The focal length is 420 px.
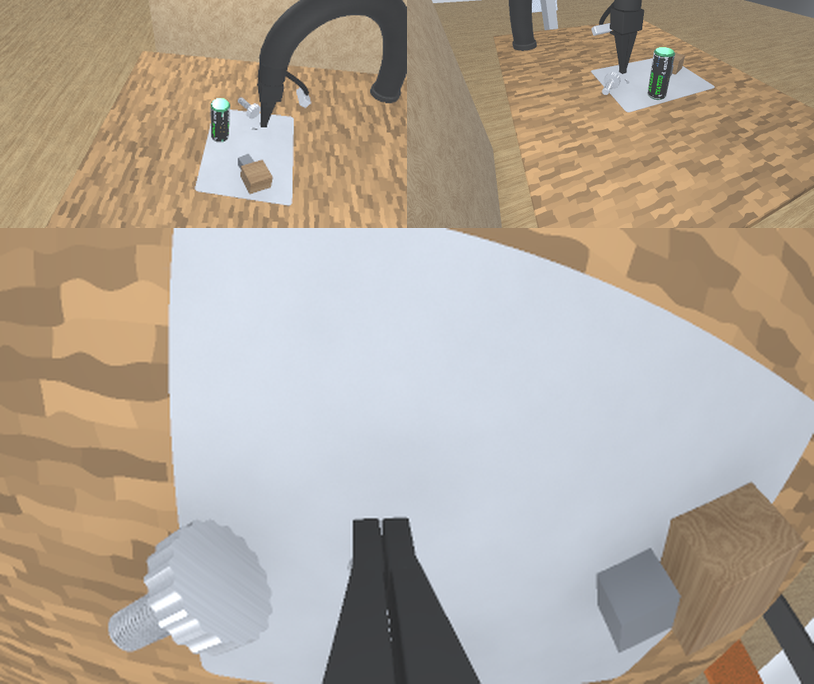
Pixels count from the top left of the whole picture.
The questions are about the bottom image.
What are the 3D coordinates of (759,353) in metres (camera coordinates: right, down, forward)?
(0.154, -0.043, 0.135)

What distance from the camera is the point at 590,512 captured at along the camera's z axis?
0.549 feet

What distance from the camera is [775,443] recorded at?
0.164 m

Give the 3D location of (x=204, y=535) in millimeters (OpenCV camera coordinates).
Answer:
(-70, 29, 134)

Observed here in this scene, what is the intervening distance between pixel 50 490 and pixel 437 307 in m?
0.168

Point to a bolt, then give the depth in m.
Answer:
[198, 593], 0.117 m

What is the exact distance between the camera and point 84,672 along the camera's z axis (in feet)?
0.716

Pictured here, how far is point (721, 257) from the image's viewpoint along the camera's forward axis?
0.112 m

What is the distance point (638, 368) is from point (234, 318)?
5.22 inches

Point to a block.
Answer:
(638,599)

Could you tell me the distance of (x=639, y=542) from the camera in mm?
185

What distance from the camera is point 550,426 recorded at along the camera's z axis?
14.1 cm

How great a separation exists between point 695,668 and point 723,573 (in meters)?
0.295

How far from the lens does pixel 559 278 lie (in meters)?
0.113

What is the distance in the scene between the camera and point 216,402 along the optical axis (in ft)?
0.396
